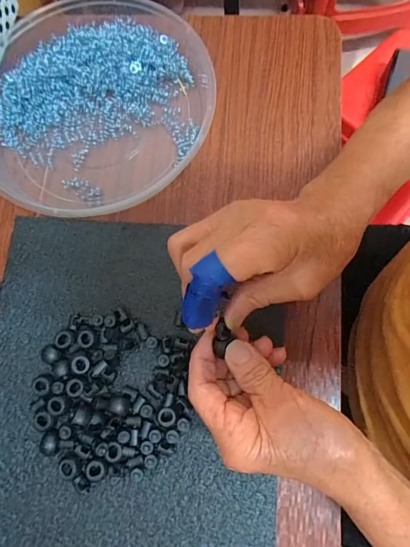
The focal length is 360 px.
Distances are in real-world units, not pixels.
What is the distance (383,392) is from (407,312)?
7.4cm

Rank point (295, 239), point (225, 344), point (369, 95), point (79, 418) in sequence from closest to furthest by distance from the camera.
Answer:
point (295, 239) < point (225, 344) < point (79, 418) < point (369, 95)

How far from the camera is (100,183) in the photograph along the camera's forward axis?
0.352m

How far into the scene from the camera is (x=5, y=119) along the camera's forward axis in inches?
14.34

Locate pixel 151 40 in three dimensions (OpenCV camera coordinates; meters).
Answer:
(-0.053, -0.233, 0.362)

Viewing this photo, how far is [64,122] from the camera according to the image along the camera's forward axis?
364 mm

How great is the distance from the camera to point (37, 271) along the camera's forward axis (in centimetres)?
32.7

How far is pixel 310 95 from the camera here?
361 millimetres

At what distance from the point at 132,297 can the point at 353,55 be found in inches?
40.75

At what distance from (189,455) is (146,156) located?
0.892 feet

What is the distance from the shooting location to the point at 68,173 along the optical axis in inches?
14.01

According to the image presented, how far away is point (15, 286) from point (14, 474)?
6.07 inches

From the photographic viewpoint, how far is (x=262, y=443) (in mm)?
201

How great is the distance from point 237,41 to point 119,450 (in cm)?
40.0

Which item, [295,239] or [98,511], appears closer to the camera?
[295,239]

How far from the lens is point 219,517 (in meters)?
0.268

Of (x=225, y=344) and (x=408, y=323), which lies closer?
(x=225, y=344)

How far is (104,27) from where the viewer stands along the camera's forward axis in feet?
1.214

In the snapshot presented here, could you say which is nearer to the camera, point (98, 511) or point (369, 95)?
point (98, 511)

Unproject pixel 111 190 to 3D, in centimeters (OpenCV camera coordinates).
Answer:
(-9.0, -8.0, 34.9)

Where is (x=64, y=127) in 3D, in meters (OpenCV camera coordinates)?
(-0.141, -0.147, 0.364)

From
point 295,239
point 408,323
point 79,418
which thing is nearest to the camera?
point 295,239

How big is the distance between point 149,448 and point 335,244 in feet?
0.661
